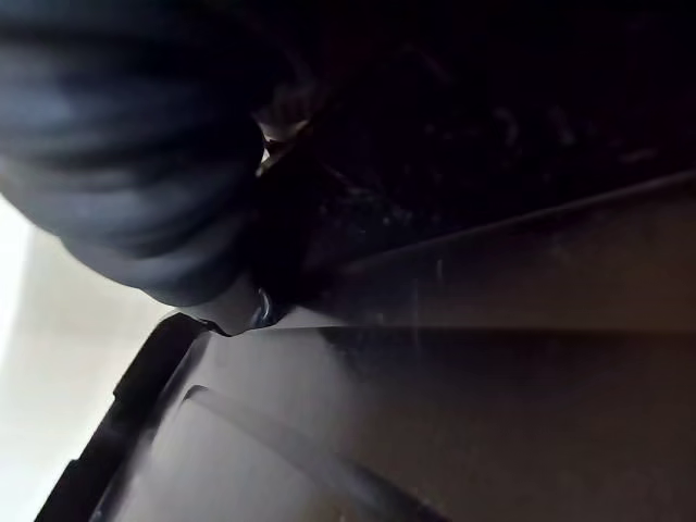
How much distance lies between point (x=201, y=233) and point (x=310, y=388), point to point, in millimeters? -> 46 mm
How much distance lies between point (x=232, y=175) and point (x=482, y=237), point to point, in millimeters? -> 53 mm
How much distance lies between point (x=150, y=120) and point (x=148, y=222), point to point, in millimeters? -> 20 mm
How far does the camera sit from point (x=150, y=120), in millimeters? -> 57 mm
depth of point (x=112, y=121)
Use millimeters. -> 54 mm
